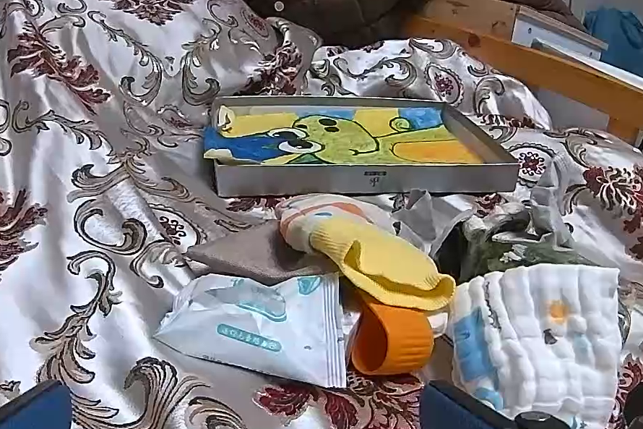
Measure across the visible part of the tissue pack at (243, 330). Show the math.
Real size ≈ 10.3 cm
Edges: (156, 330), (343, 330)
Size in the image = 343 - 156 = 187 px
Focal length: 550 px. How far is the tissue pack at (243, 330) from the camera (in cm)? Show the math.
Depth = focal length * real size / size in the image = 550 * 10.3 / 187 = 30.3 cm
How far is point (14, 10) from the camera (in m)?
0.598
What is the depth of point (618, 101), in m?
0.611
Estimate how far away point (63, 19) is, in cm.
66.3
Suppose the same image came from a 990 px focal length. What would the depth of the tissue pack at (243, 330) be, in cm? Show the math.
Depth = focal length * real size / size in the image = 990 * 10.3 / 187 = 54.5 cm
